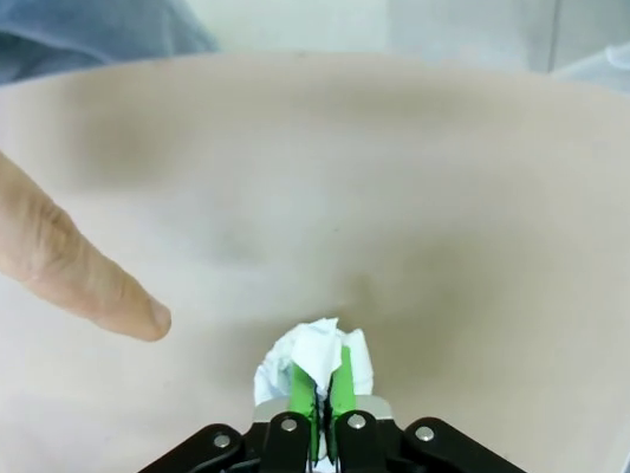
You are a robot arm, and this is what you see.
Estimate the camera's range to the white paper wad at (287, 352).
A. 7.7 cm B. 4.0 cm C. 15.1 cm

C

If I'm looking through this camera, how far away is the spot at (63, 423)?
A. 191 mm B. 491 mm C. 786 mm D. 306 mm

A

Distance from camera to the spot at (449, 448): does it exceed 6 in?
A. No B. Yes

A

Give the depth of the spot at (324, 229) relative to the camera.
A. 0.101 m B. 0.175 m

B

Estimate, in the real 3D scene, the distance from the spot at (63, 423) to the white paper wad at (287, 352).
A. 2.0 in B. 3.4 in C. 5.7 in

C

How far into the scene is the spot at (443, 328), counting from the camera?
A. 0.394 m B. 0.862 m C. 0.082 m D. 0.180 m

D

